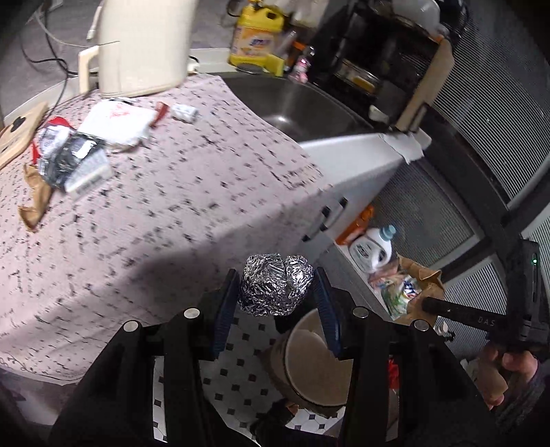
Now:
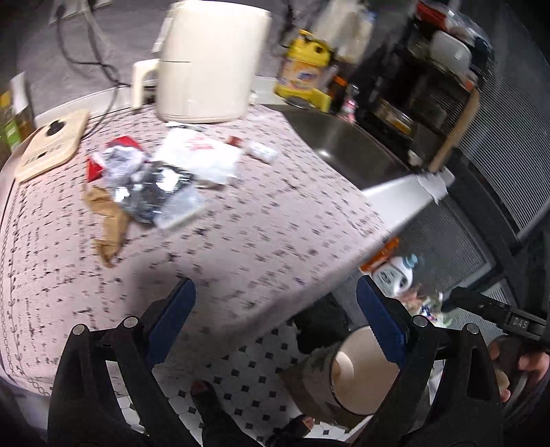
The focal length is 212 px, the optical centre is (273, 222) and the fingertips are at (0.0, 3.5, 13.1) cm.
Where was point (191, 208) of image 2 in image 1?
[94, 170]
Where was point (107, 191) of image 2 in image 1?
[37, 167]
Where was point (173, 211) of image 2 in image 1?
[79, 175]
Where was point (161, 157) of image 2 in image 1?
[83, 130]
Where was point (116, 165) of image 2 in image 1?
[48, 143]
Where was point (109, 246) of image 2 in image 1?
[31, 212]
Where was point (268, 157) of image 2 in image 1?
[188, 116]
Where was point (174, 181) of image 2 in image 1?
[87, 148]
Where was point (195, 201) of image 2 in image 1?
[99, 163]
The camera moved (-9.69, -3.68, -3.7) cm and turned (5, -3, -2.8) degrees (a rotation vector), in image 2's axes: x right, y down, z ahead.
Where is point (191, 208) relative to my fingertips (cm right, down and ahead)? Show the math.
Match in image 1: (94, 170)
Lens distortion: too large to triangulate
Depth ≈ 21.2 cm
Right of the camera ≈ -8.7 cm
Down from the camera ≈ -1.5 cm
From the fingertips = (right, down, depth) − fingertips = (-8.7, -1.5, 21.2) − (0.0, 3.5, 13.1) = (-8.7, -5.0, 8.1) cm
Between the fingers? no
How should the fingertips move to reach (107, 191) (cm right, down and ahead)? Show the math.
Match in image 1: (37, 167)
Lens distortion: too large to triangulate
Depth ≈ 19.5 cm
Right of the camera ≈ -20.1 cm
Down from the camera ≈ -3.7 cm
From the fingertips = (right, down, depth) − fingertips = (-20.1, -3.7, 19.5) − (0.0, 3.5, 13.1) = (-20.1, -7.2, 6.4) cm
Between the fingers? no
